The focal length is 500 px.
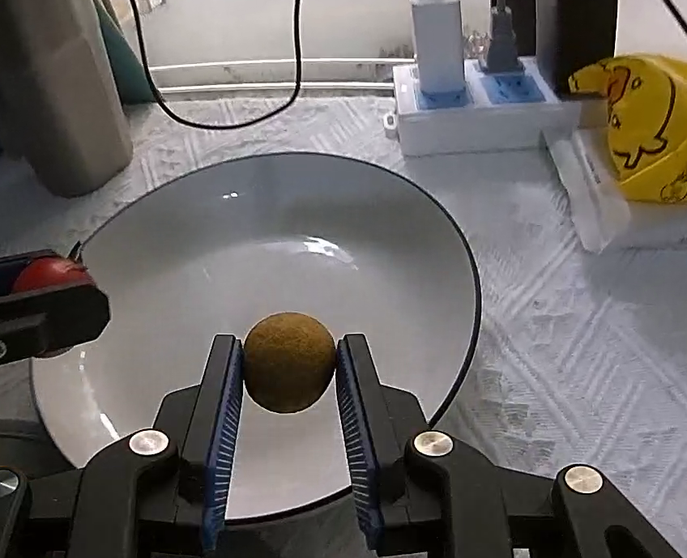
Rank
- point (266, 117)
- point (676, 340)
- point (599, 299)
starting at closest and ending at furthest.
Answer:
point (676, 340)
point (599, 299)
point (266, 117)

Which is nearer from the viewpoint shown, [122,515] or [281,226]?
[122,515]

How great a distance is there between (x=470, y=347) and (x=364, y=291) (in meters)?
0.066

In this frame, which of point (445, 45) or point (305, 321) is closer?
point (305, 321)

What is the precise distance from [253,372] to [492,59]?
0.247 metres

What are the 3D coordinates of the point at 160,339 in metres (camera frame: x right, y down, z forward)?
(-0.077, 0.027, 0.202)

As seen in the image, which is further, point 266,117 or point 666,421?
point 266,117

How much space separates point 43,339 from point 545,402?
0.536ft

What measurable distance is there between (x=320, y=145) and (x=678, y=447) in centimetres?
25.0

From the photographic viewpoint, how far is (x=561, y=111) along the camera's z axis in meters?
0.247

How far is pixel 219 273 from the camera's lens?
0.225m

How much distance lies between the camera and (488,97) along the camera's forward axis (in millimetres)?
259

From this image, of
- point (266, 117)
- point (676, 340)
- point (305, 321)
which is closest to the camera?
point (305, 321)

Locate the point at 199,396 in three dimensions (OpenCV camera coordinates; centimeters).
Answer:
(-2.8, 2.4, 9.6)

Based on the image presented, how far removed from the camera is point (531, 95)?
25.7 cm

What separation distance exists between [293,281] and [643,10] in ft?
5.678

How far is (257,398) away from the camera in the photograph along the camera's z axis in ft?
0.399

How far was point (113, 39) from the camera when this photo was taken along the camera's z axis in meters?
0.311

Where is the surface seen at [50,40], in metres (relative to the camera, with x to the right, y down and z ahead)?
(-0.159, -0.127, 0.215)

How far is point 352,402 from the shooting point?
9.9 cm

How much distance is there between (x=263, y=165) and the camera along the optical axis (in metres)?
0.239

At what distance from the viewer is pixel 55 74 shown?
0.750ft

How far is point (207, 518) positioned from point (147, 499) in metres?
0.010
